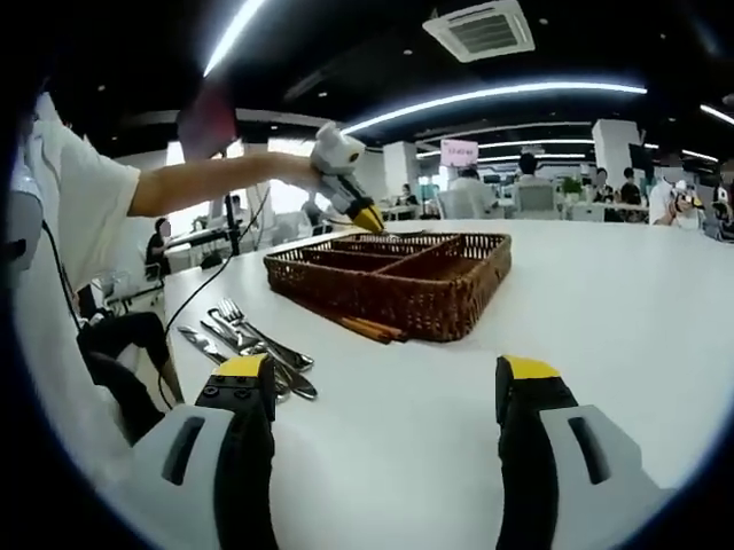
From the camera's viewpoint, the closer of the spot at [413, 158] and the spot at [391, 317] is the spot at [391, 317].
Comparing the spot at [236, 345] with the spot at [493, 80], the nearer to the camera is the spot at [236, 345].
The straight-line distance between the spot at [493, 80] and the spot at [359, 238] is 335 cm.
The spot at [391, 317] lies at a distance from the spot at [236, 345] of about 16 cm.
